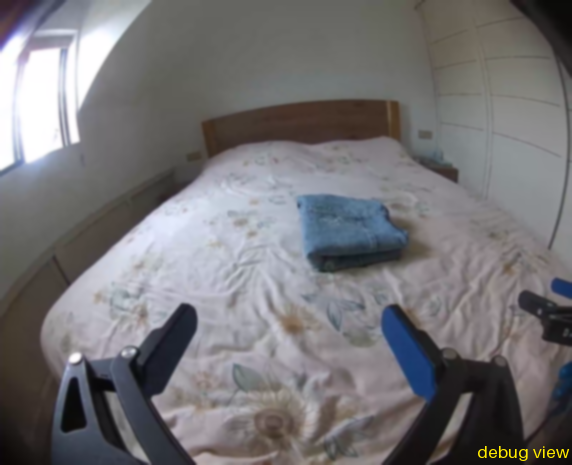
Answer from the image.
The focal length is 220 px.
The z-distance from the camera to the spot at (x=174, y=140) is 201.7 cm.
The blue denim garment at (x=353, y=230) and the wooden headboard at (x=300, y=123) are 166.7 cm apart.
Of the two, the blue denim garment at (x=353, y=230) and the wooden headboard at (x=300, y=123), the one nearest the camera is the blue denim garment.
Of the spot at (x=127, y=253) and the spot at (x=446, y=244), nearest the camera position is the spot at (x=446, y=244).
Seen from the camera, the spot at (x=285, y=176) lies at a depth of 122.0 cm.
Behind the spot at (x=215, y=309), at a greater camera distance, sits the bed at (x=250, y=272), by 9.0 cm.
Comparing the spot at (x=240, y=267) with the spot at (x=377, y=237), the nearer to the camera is the spot at (x=377, y=237).
